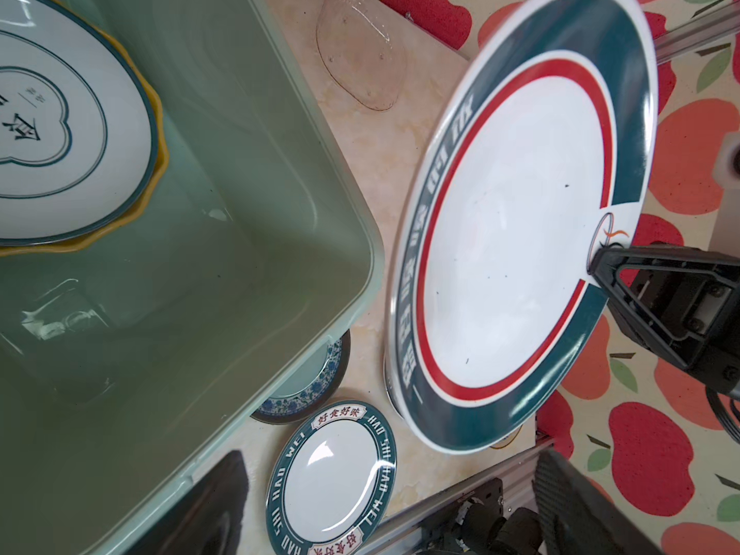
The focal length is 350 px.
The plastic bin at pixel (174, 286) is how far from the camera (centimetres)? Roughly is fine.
Approx. 35 centimetres
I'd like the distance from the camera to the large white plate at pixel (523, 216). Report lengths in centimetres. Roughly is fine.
Approx. 15 centimetres
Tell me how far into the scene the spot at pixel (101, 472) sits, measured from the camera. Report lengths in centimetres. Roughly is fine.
Approx. 21 centimetres
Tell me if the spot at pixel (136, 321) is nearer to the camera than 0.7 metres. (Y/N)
Y
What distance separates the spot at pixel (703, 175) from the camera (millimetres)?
Approx. 561 millimetres
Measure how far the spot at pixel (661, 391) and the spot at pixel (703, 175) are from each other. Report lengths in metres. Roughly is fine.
Approx. 0.37 metres
